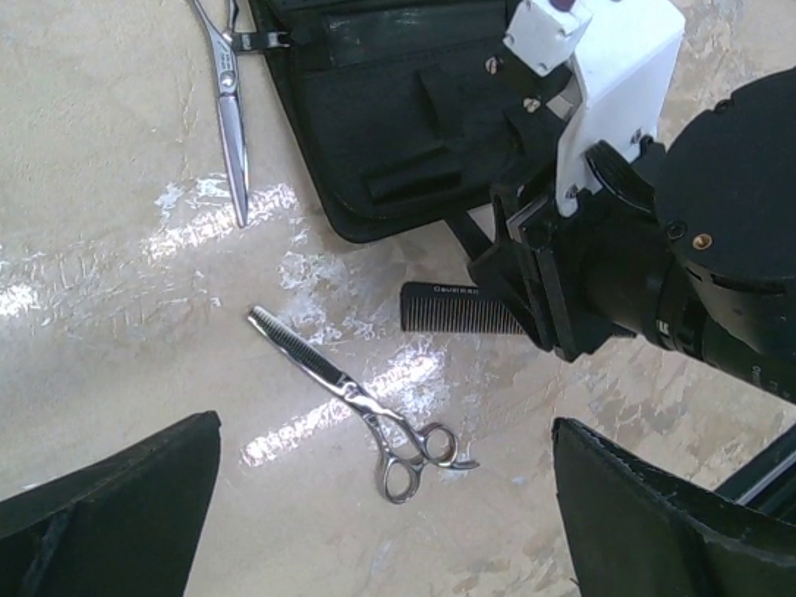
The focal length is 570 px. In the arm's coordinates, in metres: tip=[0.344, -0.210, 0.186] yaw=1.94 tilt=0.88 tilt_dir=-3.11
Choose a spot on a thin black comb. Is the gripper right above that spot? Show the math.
Thin black comb: pixel (430, 307)
Spot straight below the gripper: (275, 367)
Error right in the image ~ 0.087 m
Error up in the image ~ 0.033 m
Image right, in the arm's axes = (cos(yaw), sin(yaw)) = (cos(1.94), sin(1.94)) = (-0.361, 0.933)
Image up, in the arm's axes = (-sin(yaw), cos(yaw)) = (-0.933, -0.361)
Move = error right * image right + error up * image up = 0.087 * (-0.361, 0.933) + 0.033 * (-0.933, -0.361) = (-0.062, 0.069) m
New position = tip + move = (0.344, -0.210) + (-0.062, 0.069) = (0.282, -0.141) m
Distance to move = sqrt((-0.062)**2 + 0.069**2) = 0.093 m
Lined up (within 0.02 m)? 0.093 >= 0.02, so no
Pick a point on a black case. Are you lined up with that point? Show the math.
Black case: pixel (408, 131)
Spot straight below the gripper: (275, 367)
Error right in the image ~ 0.068 m
Error up in the image ~ 0.129 m
Image right, in the arm's axes = (cos(yaw), sin(yaw)) = (cos(1.94), sin(1.94)) = (-0.361, 0.933)
Image up, in the arm's axes = (-sin(yaw), cos(yaw)) = (-0.933, -0.361)
Move = error right * image right + error up * image up = 0.068 * (-0.361, 0.933) + 0.129 * (-0.933, -0.361) = (-0.145, 0.017) m
New position = tip + move = (0.344, -0.210) + (-0.145, 0.017) = (0.199, -0.193) m
Distance to move = sqrt((-0.145)**2 + 0.017**2) = 0.146 m
Lined up (within 0.02 m)? 0.146 >= 0.02, so no
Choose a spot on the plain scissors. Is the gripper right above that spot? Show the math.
Plain scissors: pixel (219, 38)
Spot straight below the gripper: (275, 367)
Error right in the image ~ -0.030 m
Error up in the image ~ 0.166 m
Image right, in the arm's axes = (cos(yaw), sin(yaw)) = (cos(1.94), sin(1.94)) = (-0.361, 0.933)
Image up, in the arm's axes = (-sin(yaw), cos(yaw)) = (-0.933, -0.361)
Move = error right * image right + error up * image up = -0.030 * (-0.361, 0.933) + 0.166 * (-0.933, -0.361) = (-0.144, -0.088) m
New position = tip + move = (0.344, -0.210) + (-0.144, -0.088) = (0.200, -0.298) m
Distance to move = sqrt((-0.144)**2 + (-0.088)**2) = 0.169 m
Lined up (within 0.02 m)? 0.169 >= 0.02, so no
